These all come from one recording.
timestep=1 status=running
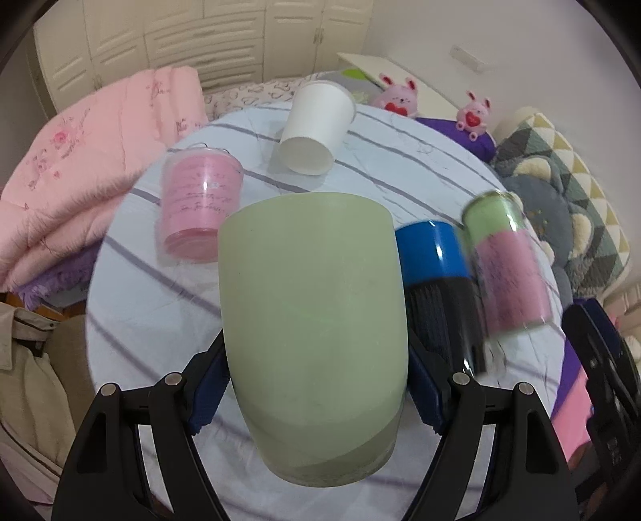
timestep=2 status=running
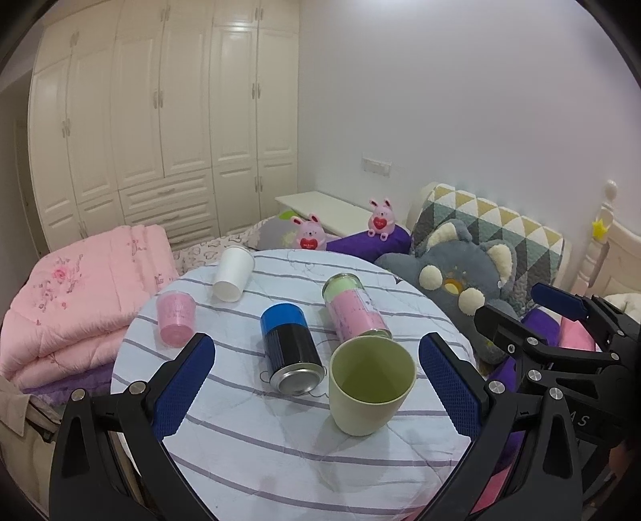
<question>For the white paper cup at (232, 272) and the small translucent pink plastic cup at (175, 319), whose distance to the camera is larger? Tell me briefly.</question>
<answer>The white paper cup is the more distant one.</answer>
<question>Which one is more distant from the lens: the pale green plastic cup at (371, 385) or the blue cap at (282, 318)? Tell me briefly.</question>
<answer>Farther: the blue cap</answer>
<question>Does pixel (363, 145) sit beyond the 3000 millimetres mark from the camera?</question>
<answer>no</answer>
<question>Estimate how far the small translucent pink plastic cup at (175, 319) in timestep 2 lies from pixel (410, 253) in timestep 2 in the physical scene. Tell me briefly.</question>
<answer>Straight line: 960 millimetres.</answer>
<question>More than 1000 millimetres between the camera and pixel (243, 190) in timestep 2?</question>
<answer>yes</answer>
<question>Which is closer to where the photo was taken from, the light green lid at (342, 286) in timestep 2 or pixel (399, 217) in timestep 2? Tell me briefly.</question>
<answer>The light green lid at (342, 286) in timestep 2 is the nearer one.</answer>
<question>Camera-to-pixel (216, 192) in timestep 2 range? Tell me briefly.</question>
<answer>Looks like 1829 millimetres.</answer>
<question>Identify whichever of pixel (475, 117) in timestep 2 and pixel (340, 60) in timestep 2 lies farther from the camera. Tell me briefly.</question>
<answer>Pixel (340, 60) in timestep 2.</answer>
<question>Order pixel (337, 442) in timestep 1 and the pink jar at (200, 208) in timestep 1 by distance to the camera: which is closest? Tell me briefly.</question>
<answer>Closer: pixel (337, 442) in timestep 1</answer>
